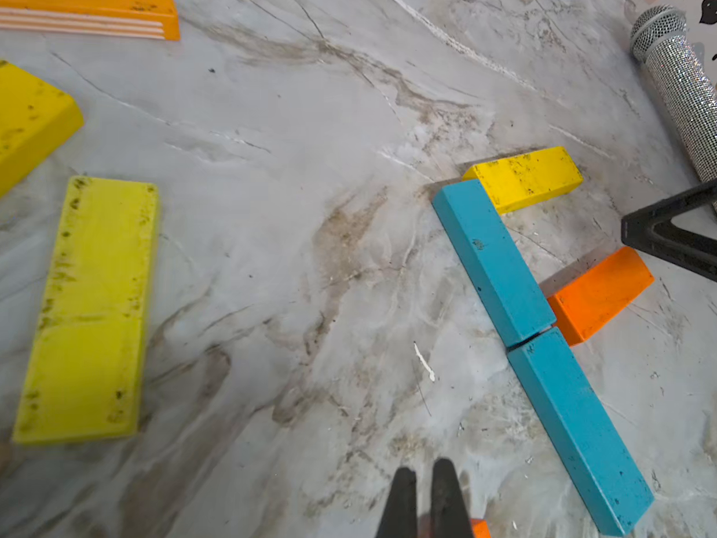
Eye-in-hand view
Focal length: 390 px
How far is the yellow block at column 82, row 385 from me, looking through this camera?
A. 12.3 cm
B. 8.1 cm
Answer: A
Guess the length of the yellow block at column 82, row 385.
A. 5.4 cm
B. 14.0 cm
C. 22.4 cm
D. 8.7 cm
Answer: D
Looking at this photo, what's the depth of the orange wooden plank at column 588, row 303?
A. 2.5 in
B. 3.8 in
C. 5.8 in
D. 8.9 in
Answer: D
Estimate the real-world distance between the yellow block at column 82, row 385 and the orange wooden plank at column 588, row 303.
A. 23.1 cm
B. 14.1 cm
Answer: A
